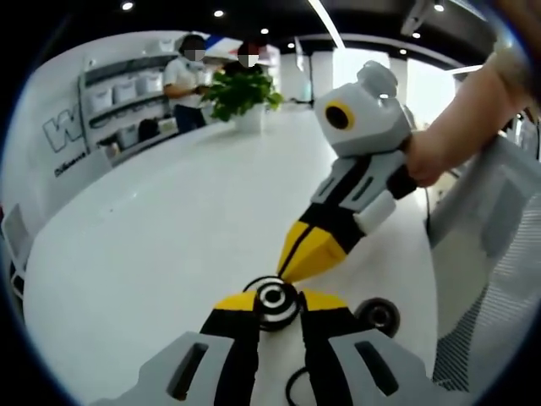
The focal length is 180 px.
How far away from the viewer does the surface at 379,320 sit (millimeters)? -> 99 mm or so.
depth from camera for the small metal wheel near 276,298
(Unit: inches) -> Roughly 4.8 in.
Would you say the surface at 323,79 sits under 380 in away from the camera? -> yes
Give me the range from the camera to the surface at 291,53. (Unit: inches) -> Depth: 141.2 in.
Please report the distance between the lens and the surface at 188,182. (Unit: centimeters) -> Roughly 36.3 cm.
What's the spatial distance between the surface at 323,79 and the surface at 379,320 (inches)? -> roughly 214.3 in
